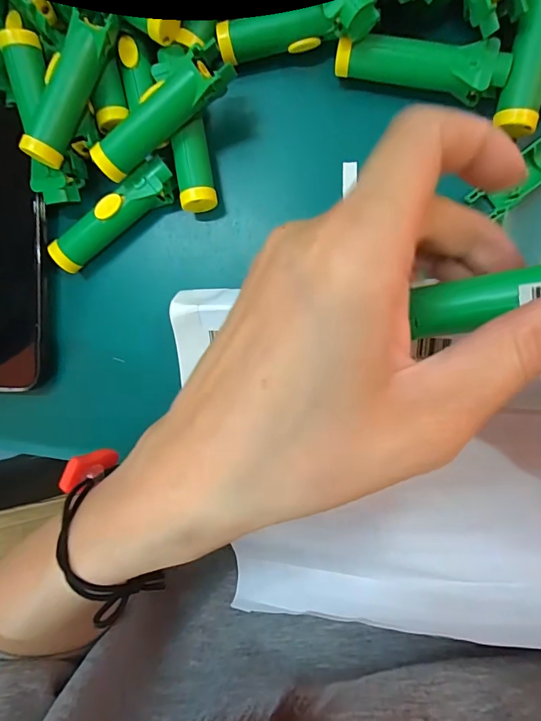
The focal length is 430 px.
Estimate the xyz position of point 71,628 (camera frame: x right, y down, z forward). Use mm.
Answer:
(-100, 135, 216)

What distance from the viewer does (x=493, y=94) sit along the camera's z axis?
0.211m

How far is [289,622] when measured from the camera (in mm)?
265

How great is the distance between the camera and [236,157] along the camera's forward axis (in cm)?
25.7

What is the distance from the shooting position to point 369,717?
0.612 feet

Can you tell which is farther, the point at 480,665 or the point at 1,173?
the point at 1,173

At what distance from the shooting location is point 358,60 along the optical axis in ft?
0.692

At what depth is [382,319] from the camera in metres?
0.104

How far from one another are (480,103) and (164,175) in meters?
0.166

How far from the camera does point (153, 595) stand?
280 millimetres

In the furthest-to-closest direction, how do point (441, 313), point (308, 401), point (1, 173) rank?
1. point (1, 173)
2. point (441, 313)
3. point (308, 401)

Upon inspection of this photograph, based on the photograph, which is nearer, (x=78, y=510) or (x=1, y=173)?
(x=78, y=510)

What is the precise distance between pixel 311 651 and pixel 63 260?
0.874 feet

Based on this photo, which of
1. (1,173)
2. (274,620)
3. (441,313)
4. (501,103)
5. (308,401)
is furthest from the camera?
(1,173)

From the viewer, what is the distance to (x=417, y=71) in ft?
0.683

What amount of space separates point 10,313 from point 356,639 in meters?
0.324

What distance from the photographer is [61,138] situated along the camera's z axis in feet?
0.714

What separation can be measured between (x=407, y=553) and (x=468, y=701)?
6.4 cm

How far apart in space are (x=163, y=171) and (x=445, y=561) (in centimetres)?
25.6

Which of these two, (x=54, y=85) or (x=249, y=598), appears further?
(x=249, y=598)

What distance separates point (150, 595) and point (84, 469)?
0.500 feet

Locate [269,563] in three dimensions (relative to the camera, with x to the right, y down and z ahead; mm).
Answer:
(-1, 130, 273)

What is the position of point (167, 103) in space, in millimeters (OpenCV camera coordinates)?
(-49, -123, 205)
